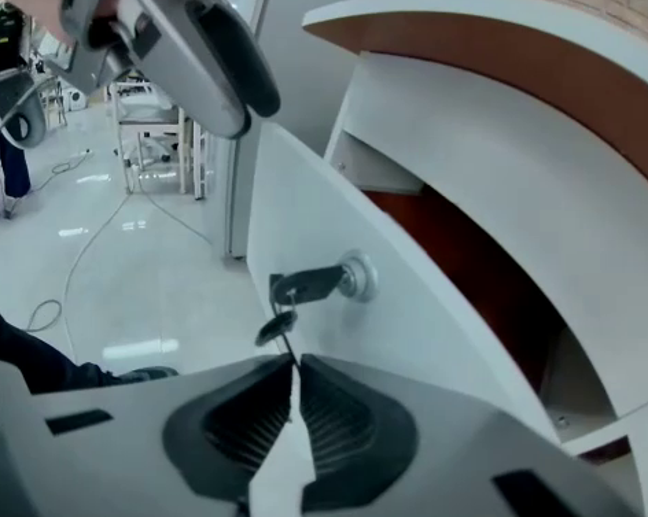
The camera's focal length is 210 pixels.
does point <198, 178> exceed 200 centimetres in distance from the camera Nope
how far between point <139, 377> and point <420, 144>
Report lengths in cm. Straight line: 72.2 centimetres.
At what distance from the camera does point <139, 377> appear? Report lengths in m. 0.376 metres.
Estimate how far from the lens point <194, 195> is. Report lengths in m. Point <194, 195> sits about 0.996 metres away.
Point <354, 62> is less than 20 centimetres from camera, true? Nope
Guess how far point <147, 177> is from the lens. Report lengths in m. 0.958 metres or so.
